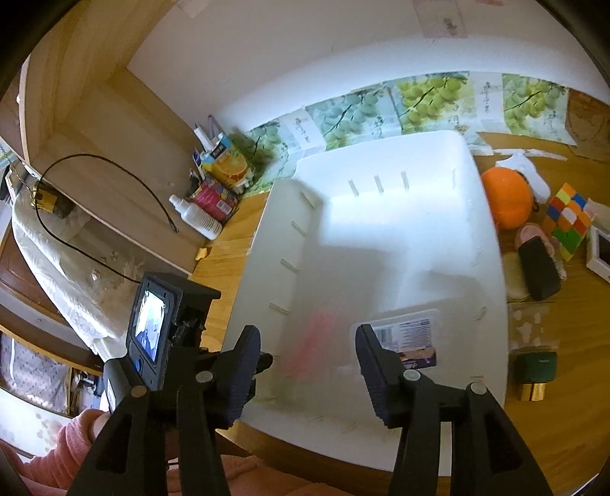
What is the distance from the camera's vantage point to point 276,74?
12.27 inches

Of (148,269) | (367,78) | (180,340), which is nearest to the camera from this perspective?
(180,340)

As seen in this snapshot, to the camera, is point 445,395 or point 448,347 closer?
point 445,395

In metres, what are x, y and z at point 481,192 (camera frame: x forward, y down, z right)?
(0.159, -0.068, 0.153)

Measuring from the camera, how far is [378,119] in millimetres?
362

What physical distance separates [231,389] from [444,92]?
18.47 inches

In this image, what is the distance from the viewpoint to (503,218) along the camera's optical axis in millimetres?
188

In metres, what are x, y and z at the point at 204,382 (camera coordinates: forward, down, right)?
(0.067, 0.038, -0.035)

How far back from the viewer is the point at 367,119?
1.216 ft

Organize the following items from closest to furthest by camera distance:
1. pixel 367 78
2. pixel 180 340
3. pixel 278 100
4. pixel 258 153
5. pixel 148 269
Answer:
pixel 180 340
pixel 367 78
pixel 278 100
pixel 148 269
pixel 258 153

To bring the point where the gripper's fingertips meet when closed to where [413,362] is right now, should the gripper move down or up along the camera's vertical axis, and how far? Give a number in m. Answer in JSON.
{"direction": "down", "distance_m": 0.046}

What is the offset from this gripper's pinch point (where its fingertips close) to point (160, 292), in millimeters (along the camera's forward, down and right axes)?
(16, -20, -108)

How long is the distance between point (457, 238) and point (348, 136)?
0.31 m

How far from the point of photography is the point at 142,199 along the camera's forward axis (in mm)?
364

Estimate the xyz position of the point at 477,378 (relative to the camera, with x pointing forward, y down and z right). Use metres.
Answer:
(0.164, 0.105, 0.162)

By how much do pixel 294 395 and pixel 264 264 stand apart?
0.533ft

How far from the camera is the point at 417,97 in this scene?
0.29m

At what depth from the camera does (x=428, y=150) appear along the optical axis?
230 mm

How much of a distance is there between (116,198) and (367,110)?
49.6 cm

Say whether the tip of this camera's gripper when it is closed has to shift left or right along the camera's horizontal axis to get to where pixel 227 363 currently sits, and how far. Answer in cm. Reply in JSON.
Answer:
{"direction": "left", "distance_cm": 3.2}

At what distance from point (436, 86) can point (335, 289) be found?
0.38 meters

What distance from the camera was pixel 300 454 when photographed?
214mm

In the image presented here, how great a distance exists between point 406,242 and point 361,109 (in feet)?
0.90

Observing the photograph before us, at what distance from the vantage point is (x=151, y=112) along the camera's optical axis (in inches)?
13.47

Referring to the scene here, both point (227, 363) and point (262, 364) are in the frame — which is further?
point (262, 364)

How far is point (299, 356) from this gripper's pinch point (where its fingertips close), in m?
0.16

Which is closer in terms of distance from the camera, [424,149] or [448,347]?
[448,347]
